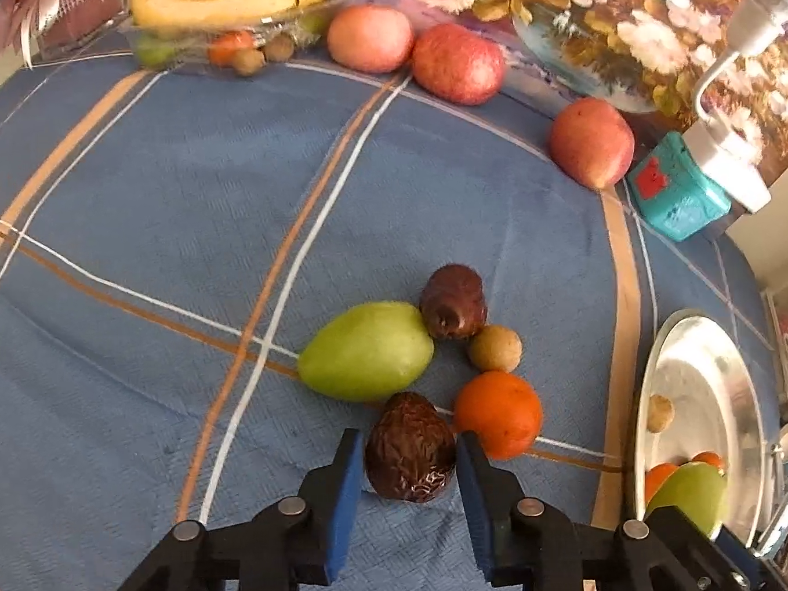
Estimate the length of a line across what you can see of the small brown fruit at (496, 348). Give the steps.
Actual size ≈ 2.5 cm
Opposite edges: (468, 347), (522, 349)
Size in the image = √((522 − 468)² + (349 − 347)²) = 54 px
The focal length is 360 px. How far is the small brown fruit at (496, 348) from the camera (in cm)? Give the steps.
Distance = focal length × actual size ÷ size in the image = 360 × 2.5 ÷ 54 = 16.7 cm
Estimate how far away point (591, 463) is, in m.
0.175
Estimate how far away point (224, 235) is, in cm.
15.8
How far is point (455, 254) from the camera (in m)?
0.189
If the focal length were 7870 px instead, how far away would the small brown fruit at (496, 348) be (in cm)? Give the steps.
Distance = focal length × actual size ÷ size in the image = 7870 × 2.5 ÷ 54 = 364.4 cm
